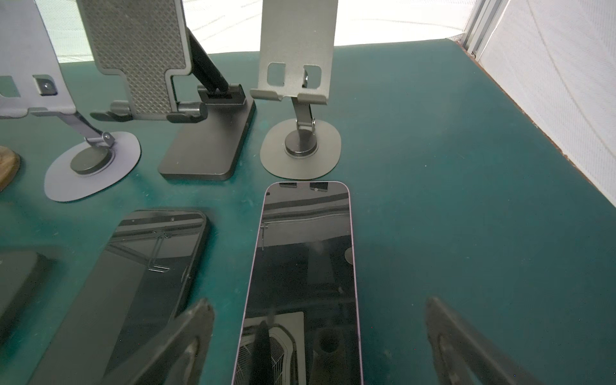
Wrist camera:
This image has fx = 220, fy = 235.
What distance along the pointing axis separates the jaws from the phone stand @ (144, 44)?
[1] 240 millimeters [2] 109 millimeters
2
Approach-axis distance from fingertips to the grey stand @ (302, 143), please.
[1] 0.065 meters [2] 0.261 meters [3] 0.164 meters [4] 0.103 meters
3
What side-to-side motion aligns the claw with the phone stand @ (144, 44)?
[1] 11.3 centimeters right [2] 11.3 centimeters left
2
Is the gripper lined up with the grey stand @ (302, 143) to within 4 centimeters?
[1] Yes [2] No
1
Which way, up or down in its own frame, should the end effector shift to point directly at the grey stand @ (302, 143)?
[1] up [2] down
1
